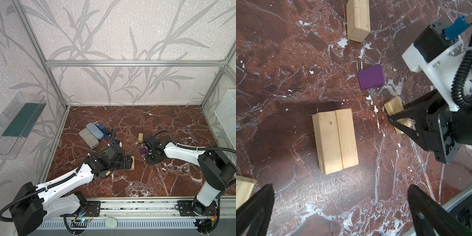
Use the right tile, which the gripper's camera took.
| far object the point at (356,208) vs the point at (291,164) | The point at (356,208) |
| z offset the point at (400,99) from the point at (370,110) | 3.8 centimetres |
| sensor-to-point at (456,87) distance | 14.7 centimetres |
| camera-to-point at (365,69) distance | 24.6 centimetres |
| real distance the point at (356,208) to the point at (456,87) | 20.5 centimetres |
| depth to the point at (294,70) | 18.6 centimetres |
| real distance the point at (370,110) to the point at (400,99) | 7.9 centimetres |
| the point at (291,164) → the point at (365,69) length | 19.1 centimetres |
